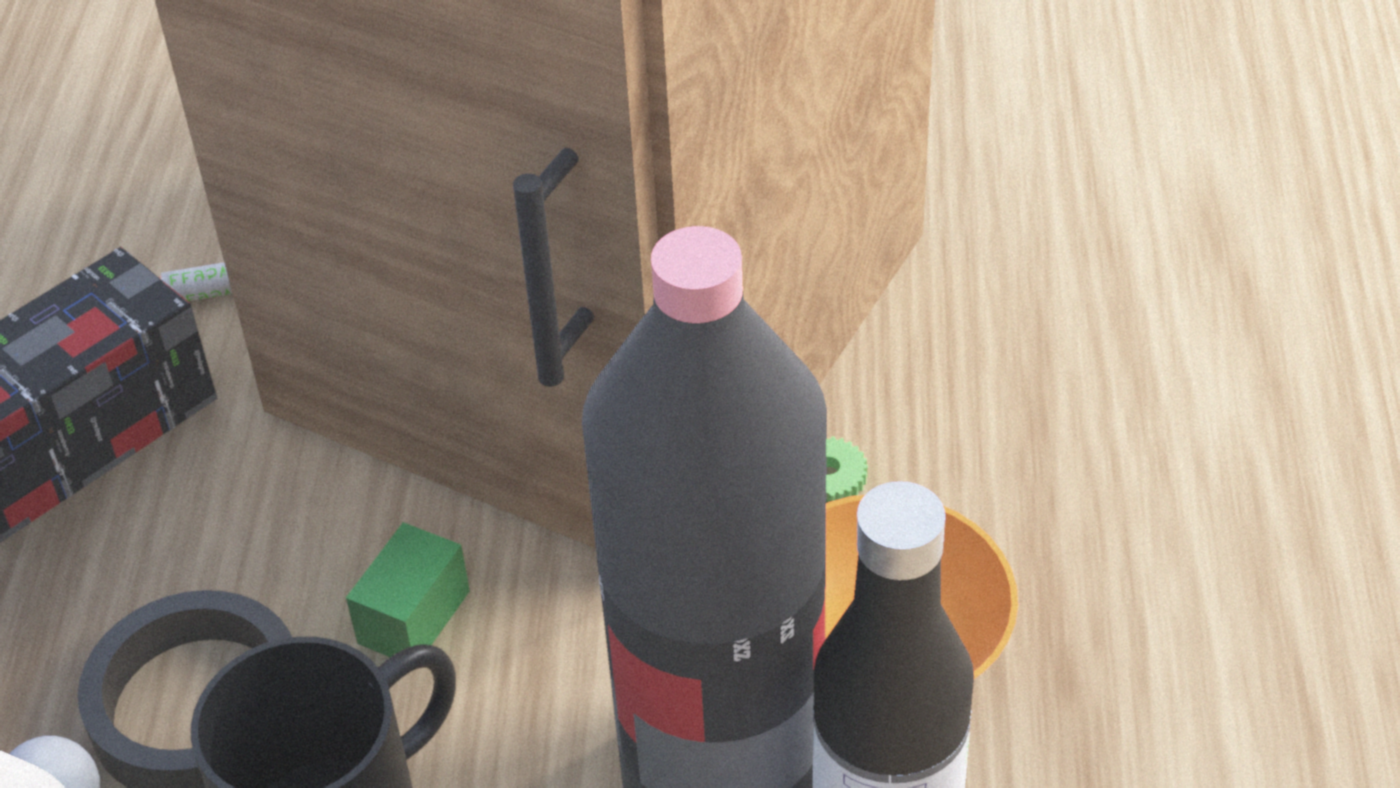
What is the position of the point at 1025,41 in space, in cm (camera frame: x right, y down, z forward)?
(19.0, -20.6, 130.8)

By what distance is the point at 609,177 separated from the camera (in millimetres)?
870

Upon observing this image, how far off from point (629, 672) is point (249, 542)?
11.00 inches

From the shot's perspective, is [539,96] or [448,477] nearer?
[539,96]

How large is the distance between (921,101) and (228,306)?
37.8 cm

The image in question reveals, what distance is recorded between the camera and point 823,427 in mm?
796

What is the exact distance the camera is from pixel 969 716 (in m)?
0.843

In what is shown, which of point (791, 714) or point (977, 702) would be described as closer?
point (791, 714)

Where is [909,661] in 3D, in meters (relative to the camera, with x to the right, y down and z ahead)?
(0.075, 0.096, 0.803)

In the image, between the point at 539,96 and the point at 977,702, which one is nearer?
the point at 539,96

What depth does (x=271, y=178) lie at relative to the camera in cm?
98.4

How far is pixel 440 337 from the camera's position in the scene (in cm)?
100.3

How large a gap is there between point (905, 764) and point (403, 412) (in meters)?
0.341

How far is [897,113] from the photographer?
43.05 inches

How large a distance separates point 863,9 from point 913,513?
314 millimetres

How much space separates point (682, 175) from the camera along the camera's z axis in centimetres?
88.2

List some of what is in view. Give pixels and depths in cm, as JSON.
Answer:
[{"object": "bottle", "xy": [709, 531], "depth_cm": 78.2}]

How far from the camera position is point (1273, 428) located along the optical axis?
1098 mm
